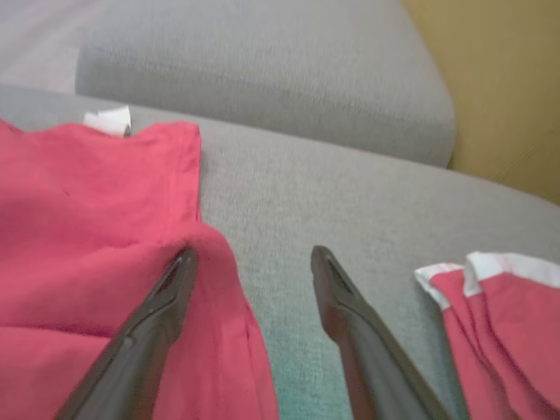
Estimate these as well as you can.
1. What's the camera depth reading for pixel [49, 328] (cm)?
About 9.7 centimeters from the camera.
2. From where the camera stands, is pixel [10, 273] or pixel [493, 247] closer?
I'd say pixel [10, 273].
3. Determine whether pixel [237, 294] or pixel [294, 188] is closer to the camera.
Pretty sure it's pixel [237, 294].
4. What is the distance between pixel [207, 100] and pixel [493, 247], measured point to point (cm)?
~34.0 centimeters
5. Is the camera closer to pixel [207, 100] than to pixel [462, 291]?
no
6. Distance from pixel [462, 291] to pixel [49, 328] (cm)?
Roughly 18.9 centimeters in a straight line.
